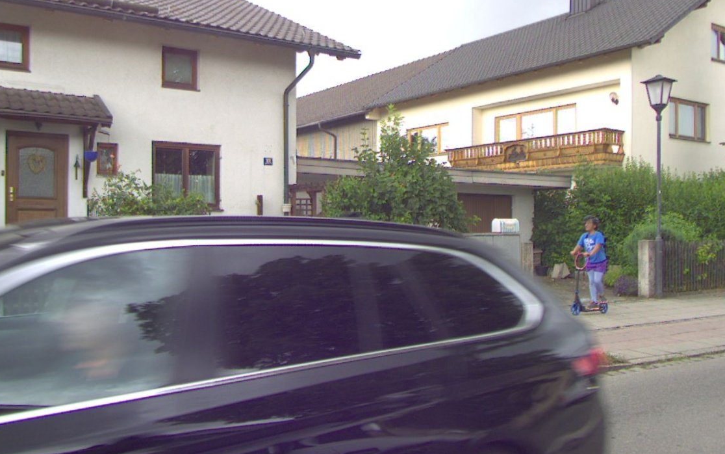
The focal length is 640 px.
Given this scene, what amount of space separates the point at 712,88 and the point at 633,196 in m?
9.60

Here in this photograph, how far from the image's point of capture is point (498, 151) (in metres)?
24.1

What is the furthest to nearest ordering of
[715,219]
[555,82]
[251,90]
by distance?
1. [555,82]
2. [715,219]
3. [251,90]

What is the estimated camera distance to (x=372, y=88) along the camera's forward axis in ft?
109

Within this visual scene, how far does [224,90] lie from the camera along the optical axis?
41.6ft

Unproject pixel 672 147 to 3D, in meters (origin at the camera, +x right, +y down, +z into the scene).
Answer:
(10.23, -2.58, 23.25)

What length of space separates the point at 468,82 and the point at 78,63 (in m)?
18.3

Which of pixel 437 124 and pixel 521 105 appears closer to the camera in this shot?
pixel 521 105

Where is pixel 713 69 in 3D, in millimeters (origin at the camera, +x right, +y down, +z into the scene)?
(12295, -5420, 24842)

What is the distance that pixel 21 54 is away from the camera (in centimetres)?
1038

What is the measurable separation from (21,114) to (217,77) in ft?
13.4

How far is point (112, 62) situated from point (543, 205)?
45.0 ft

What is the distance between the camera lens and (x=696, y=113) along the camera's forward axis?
24.4 m

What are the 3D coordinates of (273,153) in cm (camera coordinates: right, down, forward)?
(-190, -149, 1339)

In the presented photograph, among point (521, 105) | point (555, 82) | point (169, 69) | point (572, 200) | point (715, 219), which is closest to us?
point (169, 69)

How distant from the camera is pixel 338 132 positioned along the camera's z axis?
33125 mm

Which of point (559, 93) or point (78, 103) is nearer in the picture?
point (78, 103)

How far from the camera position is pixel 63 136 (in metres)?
10.8

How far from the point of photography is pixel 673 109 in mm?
24214

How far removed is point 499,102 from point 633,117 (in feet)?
18.3

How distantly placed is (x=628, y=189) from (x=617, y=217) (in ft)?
2.45

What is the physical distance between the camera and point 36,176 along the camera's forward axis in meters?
10.6

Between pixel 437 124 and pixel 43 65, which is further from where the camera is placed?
pixel 437 124
